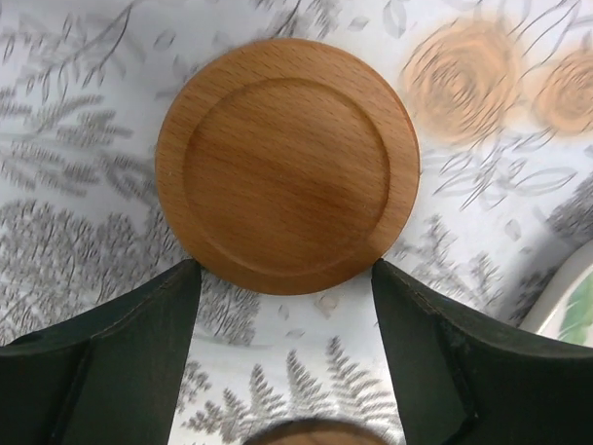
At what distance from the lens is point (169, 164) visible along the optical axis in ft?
0.414

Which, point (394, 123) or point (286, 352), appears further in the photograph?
point (286, 352)

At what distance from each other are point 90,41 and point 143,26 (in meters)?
0.018

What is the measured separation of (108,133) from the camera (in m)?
0.128

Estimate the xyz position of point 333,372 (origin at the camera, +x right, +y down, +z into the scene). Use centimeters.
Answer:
(1.7, 6.8, 17.3)

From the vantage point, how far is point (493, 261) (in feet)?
0.497

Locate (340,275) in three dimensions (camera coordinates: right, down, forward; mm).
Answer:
(16, 20, 144)

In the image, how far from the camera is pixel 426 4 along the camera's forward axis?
0.115 meters

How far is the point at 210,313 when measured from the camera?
0.520 ft

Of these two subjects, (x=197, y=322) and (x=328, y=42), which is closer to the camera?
(x=328, y=42)

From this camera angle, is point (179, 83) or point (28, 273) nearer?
point (179, 83)

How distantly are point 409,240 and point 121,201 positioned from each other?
0.109m

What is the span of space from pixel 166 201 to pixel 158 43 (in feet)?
0.166

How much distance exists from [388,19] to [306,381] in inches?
5.85

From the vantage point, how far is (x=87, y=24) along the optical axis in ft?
0.378

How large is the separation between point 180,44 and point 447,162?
9.7 cm

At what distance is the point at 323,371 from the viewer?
172mm

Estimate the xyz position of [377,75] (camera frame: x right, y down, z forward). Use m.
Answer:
(0.025, -0.045, 0.118)

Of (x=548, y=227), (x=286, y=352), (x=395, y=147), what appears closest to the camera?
(x=395, y=147)

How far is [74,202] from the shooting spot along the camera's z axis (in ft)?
0.453

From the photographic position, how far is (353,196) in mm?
134

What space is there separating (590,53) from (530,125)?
0.026 meters

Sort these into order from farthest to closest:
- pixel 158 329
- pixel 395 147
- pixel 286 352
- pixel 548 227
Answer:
pixel 286 352
pixel 548 227
pixel 395 147
pixel 158 329
